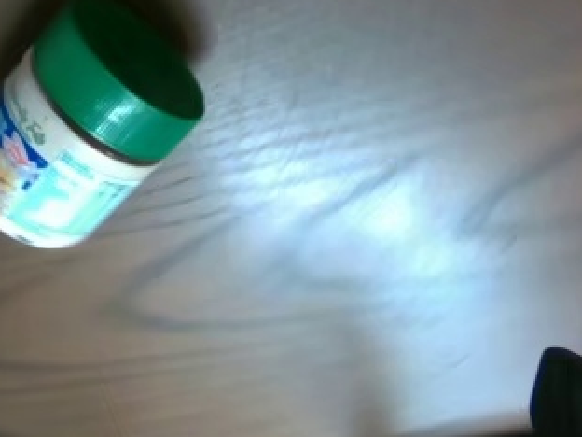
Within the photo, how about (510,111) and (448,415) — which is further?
(448,415)

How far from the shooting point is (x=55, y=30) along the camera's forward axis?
205mm

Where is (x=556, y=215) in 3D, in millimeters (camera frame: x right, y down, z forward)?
(124, -2, 303)

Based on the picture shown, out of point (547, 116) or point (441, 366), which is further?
point (441, 366)

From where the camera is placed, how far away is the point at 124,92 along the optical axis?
0.661 ft

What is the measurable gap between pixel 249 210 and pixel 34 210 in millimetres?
109

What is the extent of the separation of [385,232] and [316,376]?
106 millimetres

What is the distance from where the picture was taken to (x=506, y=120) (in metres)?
0.276

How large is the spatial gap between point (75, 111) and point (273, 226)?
128 mm

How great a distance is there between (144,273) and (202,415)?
114 millimetres

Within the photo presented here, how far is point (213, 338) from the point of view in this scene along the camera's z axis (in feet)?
1.134

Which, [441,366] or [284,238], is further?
[441,366]

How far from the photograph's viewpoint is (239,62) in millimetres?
258

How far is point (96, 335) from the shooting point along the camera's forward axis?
34.5 centimetres

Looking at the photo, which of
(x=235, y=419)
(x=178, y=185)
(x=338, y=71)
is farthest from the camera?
(x=235, y=419)

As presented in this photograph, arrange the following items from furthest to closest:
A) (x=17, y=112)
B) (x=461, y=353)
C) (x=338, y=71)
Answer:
(x=461, y=353), (x=338, y=71), (x=17, y=112)

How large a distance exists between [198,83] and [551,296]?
21.1 centimetres

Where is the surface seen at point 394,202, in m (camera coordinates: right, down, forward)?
(0.048, -0.008, 0.298)

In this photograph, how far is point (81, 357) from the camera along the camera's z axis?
355mm

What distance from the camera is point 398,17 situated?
250 mm

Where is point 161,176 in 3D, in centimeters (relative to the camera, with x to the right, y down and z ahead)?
(-6.3, -2.0, 28.9)

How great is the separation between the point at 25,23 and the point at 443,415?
0.315 metres

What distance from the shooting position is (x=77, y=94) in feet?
0.659
